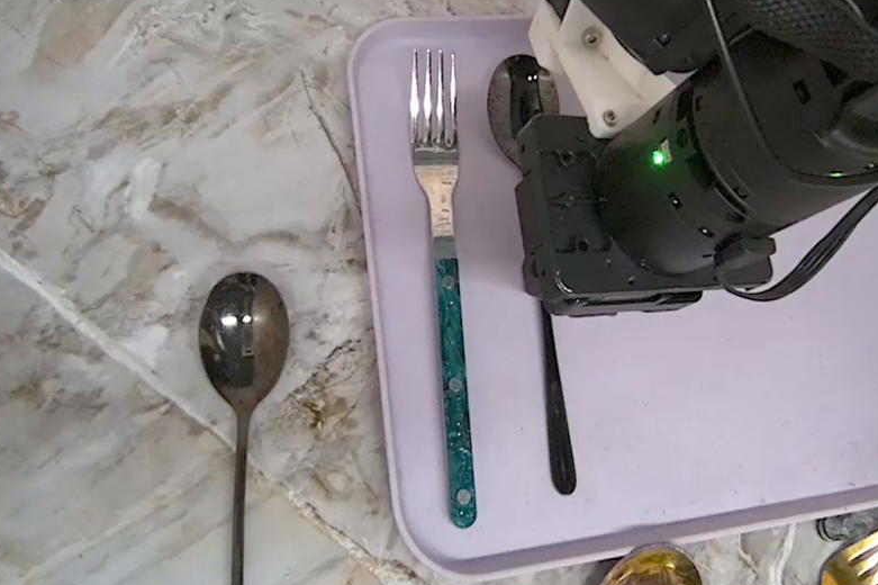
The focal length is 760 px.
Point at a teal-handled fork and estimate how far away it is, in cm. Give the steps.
Pixel: (435, 136)
Endpoints: (431, 50), (452, 521)
Span in the image = sqrt((452 - 431)^2 + (521 - 50)^2) = 471 px
Physical span ≈ 22.2 cm
Depth = focal length * physical span / span in the image = 760 * 22.2 / 471 = 35.8 cm
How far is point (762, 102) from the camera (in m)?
0.20
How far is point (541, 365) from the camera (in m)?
0.36
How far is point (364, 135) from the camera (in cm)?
38.0
